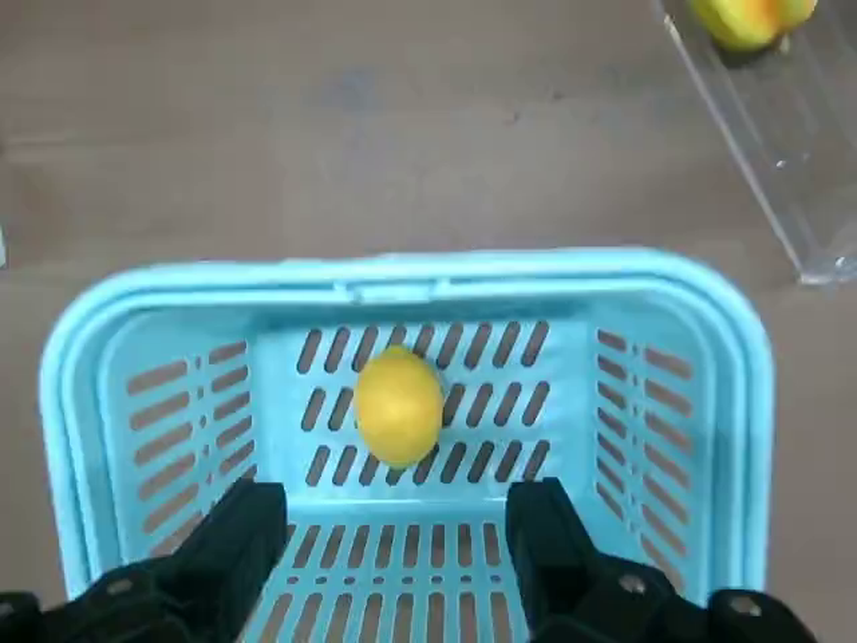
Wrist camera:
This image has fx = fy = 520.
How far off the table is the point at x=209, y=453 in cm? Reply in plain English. Its height is 8.4 cm.
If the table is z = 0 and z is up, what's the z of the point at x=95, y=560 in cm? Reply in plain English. It's 17.9 cm up.
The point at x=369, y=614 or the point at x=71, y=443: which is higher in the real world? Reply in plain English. It's the point at x=71, y=443.
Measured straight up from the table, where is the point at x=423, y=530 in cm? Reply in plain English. It's 3.4 cm up.
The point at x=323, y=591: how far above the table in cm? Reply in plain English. It's 9.6 cm up.
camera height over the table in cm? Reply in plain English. It's 39.8 cm up.
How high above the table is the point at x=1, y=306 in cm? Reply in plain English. It's 0.0 cm up.
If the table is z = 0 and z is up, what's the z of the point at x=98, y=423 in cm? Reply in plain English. Its height is 16.9 cm.
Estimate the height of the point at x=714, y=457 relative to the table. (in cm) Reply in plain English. Its height is 16.5 cm.
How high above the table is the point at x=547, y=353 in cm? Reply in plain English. Its height is 0.0 cm.
